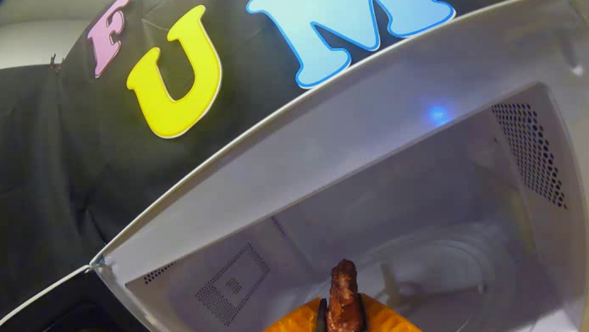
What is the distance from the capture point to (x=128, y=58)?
2.139 feet

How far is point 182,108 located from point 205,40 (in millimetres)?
187

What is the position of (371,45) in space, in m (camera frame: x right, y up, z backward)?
(0.129, 0.254, -0.446)

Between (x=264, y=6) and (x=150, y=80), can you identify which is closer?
(x=264, y=6)

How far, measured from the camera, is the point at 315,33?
0.47 m

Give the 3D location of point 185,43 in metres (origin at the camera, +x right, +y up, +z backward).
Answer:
(-0.273, 0.338, -0.573)

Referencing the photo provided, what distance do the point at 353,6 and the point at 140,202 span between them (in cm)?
71.2

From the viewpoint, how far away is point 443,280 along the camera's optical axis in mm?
214

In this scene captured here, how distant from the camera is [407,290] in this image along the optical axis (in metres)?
0.23

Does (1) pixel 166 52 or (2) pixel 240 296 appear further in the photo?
(1) pixel 166 52

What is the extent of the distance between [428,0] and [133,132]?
0.76m

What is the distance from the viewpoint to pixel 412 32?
1.369ft

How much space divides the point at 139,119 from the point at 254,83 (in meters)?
0.34

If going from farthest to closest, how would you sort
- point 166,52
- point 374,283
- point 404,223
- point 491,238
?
point 166,52 > point 404,223 > point 374,283 > point 491,238

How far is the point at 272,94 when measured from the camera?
0.52m

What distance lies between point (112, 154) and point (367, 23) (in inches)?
28.77

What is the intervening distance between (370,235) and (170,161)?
0.49 m

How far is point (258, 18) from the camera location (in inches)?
19.97

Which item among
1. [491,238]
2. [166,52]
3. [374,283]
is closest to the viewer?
[491,238]

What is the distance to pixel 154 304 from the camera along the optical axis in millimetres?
161

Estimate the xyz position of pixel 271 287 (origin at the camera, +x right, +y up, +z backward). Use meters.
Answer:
(-0.032, -0.159, -0.292)

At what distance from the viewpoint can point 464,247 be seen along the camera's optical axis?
9.25 inches

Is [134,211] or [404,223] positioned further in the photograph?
[134,211]
